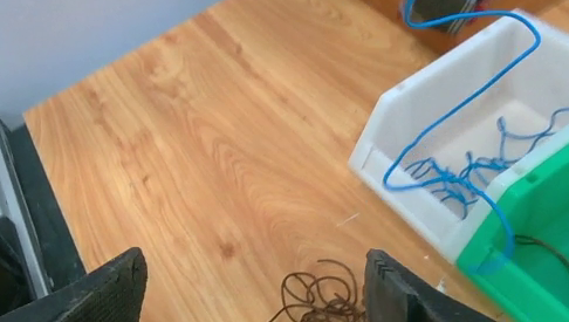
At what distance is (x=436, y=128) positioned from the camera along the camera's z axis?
1.444 feet

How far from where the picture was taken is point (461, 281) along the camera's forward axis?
364 millimetres

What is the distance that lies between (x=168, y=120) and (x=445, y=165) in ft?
0.964

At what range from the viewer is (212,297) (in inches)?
15.69

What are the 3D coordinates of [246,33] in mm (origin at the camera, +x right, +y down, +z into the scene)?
(-46, -153, 621)

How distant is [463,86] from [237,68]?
0.850 ft

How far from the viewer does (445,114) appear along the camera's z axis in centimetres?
43.7

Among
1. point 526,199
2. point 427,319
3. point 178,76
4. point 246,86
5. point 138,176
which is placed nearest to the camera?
point 427,319

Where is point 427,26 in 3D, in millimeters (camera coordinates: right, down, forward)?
(130, -122, 469)

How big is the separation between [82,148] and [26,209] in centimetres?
8.7

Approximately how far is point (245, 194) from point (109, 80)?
27.6 cm

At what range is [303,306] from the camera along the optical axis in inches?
14.82

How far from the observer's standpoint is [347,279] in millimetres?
384

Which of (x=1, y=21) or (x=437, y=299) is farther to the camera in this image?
(x=1, y=21)

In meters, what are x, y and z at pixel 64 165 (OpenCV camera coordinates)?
(-0.238, 0.005, 0.540)

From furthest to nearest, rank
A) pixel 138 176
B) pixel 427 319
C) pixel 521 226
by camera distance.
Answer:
1. pixel 138 176
2. pixel 521 226
3. pixel 427 319

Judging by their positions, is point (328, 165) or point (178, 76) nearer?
point (328, 165)

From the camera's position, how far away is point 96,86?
2.037 feet

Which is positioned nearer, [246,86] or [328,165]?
[328,165]

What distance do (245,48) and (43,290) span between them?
1.123ft

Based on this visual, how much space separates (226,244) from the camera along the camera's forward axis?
43.0 cm

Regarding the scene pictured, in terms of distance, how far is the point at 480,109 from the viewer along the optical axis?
0.457 meters

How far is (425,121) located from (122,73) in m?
0.383
